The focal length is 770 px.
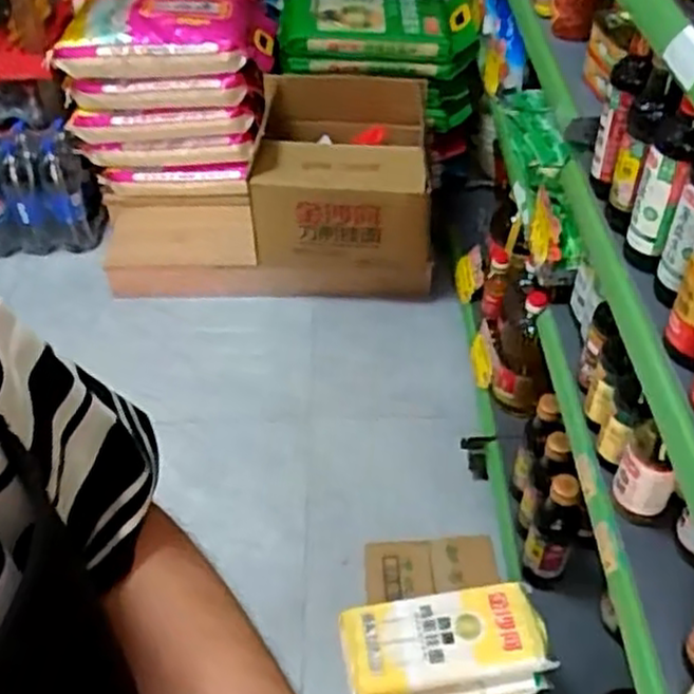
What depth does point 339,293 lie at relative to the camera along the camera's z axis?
6.467 feet

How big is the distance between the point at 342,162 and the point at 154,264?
597mm

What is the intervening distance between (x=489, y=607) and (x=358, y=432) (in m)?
0.631

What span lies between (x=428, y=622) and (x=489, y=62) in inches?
43.50

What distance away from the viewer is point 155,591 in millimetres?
349

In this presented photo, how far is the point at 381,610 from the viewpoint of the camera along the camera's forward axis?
1123 millimetres

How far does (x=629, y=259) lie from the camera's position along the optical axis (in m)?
0.914

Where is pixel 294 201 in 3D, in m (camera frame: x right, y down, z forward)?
(-0.119, -0.329, 1.720)

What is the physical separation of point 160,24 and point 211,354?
848 millimetres

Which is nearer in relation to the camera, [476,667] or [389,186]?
[476,667]

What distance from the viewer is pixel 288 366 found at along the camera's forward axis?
79.25 inches

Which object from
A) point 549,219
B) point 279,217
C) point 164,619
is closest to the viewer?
point 164,619

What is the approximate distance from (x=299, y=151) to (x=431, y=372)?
1.896 feet

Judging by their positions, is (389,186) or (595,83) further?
(389,186)

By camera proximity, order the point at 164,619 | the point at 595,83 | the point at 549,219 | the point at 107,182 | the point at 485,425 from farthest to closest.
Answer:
the point at 107,182 → the point at 485,425 → the point at 549,219 → the point at 595,83 → the point at 164,619

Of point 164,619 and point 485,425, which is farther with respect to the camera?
point 485,425

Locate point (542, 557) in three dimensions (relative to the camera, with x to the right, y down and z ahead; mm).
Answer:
(313, 335, 1274)

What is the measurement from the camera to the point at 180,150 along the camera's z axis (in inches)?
74.88

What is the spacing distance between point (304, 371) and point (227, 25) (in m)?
0.855

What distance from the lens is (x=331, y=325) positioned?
1.929 m

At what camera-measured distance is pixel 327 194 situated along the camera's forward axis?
1.693m

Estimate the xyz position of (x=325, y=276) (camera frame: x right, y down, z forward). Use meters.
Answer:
(-0.053, -0.178, 1.919)

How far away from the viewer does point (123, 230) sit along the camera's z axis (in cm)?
200.1
